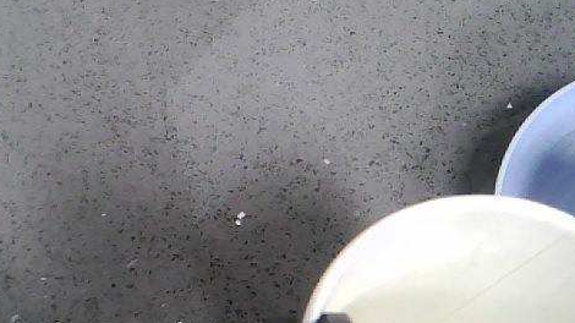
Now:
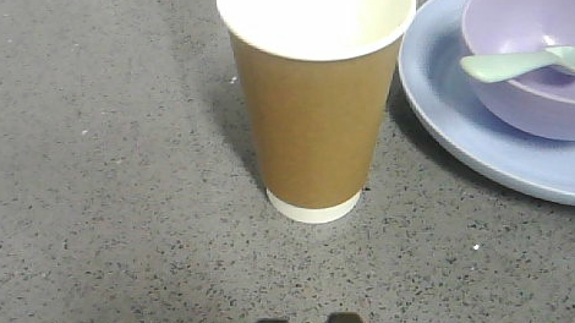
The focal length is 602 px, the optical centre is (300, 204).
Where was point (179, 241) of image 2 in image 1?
out of view
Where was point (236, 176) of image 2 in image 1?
out of view
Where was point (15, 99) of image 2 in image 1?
out of view
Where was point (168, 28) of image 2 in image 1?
[141, 114]
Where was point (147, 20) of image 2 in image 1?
[111, 96]
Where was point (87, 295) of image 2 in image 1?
out of view
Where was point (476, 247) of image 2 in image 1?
out of view
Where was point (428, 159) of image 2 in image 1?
out of view
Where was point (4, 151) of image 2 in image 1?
out of view
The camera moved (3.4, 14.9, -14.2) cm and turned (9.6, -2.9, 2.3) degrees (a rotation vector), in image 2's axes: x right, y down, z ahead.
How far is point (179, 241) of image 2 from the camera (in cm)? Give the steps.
Match in image 1: out of view, so can't triangulate
Depth ~ 34.5 cm
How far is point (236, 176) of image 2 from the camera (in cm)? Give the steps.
Match in image 1: out of view, so can't triangulate
Depth ~ 37.6 cm
